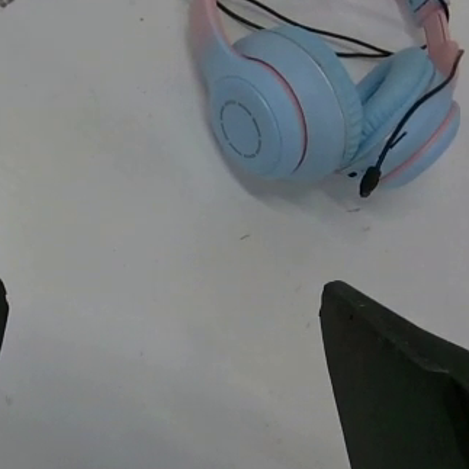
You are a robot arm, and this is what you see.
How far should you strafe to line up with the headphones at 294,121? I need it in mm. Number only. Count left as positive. -60
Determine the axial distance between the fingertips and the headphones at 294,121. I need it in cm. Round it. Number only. 14
